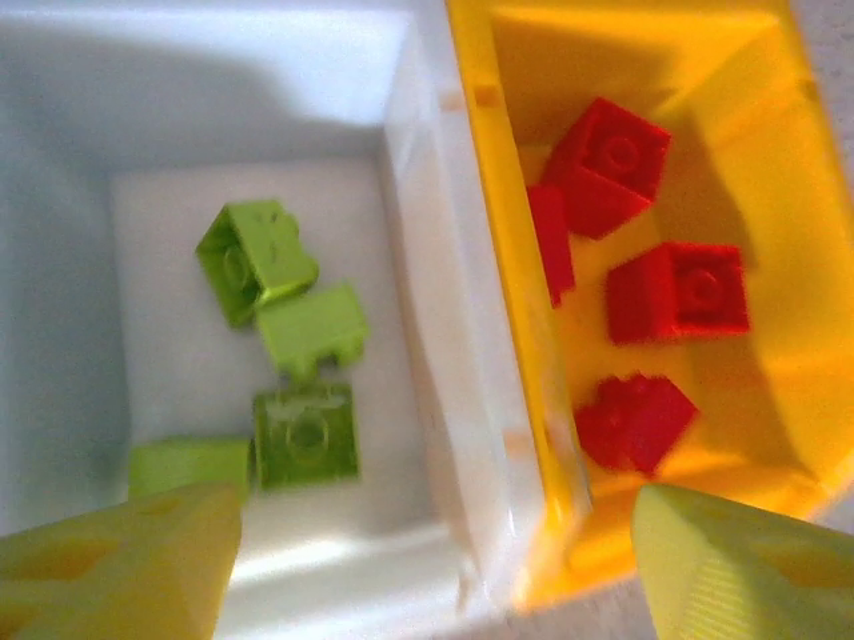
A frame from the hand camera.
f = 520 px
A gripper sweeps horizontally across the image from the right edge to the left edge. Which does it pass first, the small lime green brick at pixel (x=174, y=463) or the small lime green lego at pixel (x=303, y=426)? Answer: the small lime green lego
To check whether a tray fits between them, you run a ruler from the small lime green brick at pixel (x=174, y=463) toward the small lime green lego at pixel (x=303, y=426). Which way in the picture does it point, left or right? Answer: right
